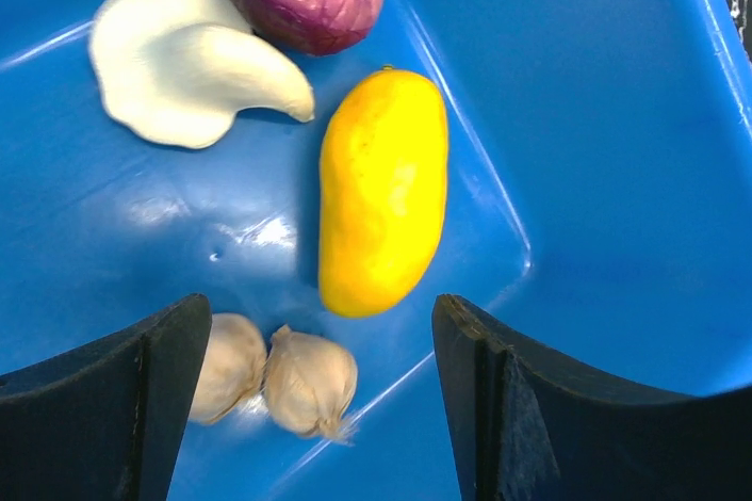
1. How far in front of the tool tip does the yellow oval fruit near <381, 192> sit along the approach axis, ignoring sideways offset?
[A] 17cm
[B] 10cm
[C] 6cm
C
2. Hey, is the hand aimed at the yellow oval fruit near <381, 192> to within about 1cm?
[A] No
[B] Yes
A
